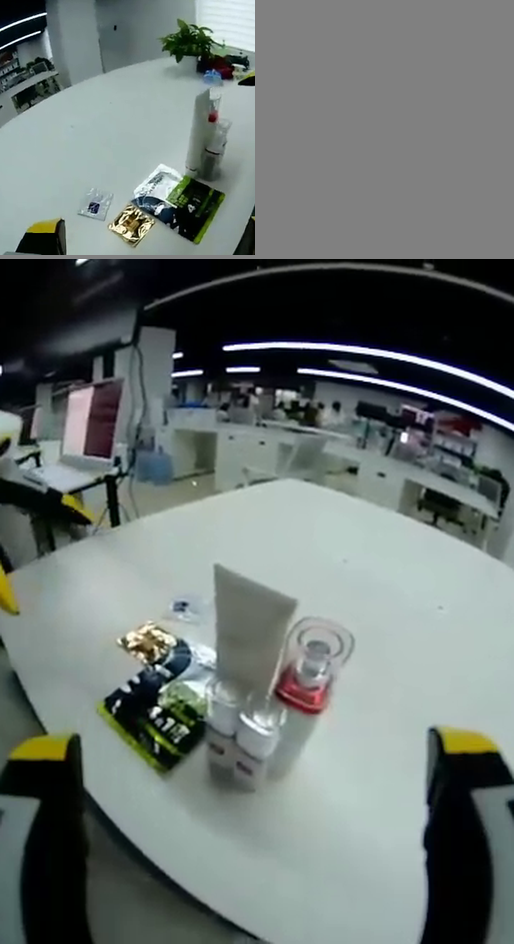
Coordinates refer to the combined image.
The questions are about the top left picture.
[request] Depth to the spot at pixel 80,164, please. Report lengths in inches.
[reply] About 16 inches from the camera.
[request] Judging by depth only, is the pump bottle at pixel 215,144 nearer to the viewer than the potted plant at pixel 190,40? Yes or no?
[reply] yes
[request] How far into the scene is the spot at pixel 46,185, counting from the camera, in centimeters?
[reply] Approximately 36 centimeters.
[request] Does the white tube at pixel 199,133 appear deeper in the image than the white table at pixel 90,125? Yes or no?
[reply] no
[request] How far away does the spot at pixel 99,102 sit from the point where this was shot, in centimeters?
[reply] Somewhere near 72 centimeters.
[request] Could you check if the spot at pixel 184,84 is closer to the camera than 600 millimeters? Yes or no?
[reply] no
